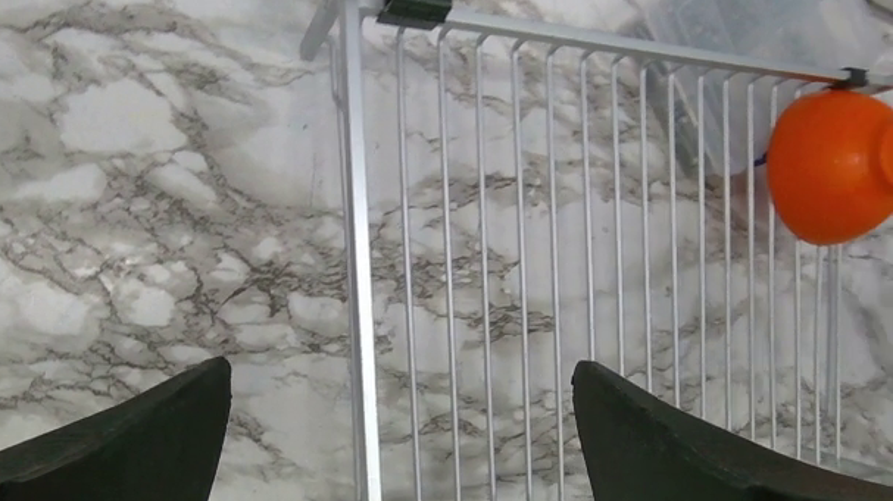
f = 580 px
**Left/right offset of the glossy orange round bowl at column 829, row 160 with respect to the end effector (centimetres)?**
27.4 cm to the right.

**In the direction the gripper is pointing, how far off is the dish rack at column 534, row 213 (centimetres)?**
Approximately 21.7 cm.

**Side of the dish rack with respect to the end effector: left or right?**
Right.

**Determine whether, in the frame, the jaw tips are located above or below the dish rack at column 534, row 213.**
Below.

